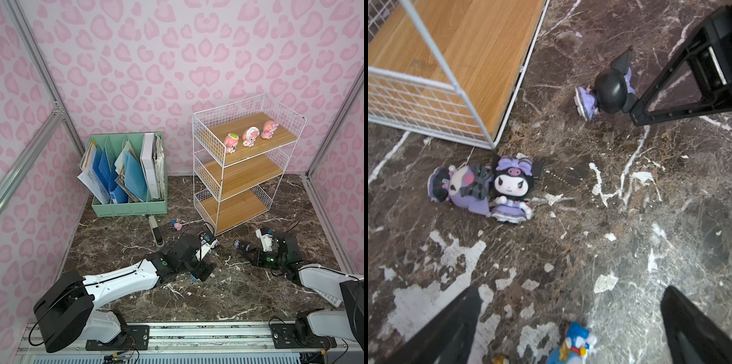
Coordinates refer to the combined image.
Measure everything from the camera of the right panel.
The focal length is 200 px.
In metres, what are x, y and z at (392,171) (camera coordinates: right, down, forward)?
(-0.163, -0.010, 0.231)

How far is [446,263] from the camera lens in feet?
0.648

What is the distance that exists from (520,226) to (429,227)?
0.087m

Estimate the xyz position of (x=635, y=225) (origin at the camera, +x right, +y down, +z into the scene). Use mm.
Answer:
(86, 41, 196)

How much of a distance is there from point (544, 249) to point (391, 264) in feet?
0.456

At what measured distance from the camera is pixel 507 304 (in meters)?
0.183

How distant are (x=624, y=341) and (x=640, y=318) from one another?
2.2 centimetres

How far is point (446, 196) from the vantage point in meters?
0.200

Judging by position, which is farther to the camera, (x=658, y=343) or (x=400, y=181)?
(x=400, y=181)

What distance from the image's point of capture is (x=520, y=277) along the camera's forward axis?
18.9cm

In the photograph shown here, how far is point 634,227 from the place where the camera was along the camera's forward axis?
0.641 ft

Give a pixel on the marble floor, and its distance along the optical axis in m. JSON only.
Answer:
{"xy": [694, 205], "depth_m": 0.198}

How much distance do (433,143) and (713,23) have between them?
271 mm

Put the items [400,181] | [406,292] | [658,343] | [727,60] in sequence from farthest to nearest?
[400,181] > [406,292] > [658,343] > [727,60]

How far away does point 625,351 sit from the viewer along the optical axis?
0.541ft

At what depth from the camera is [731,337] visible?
0.161 metres

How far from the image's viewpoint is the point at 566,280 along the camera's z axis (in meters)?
0.185

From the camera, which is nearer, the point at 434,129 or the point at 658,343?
the point at 658,343
